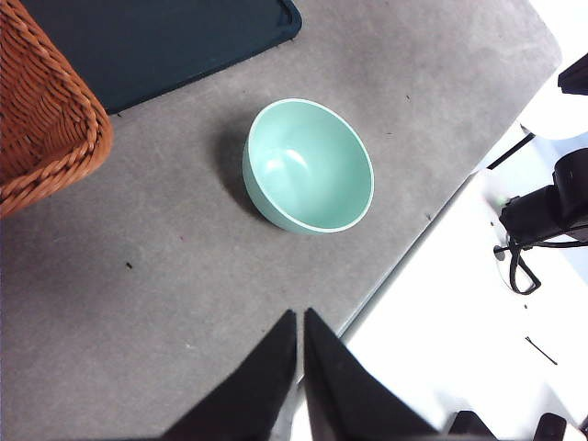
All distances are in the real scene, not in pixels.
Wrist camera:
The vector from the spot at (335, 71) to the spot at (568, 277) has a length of 413 mm.
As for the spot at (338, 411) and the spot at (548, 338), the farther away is the spot at (548, 338).
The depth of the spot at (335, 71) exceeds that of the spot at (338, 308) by 102 mm.
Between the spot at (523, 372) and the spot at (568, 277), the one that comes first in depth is the spot at (523, 372).
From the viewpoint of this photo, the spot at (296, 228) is 334 mm away.
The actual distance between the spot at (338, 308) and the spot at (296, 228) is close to 93 mm.
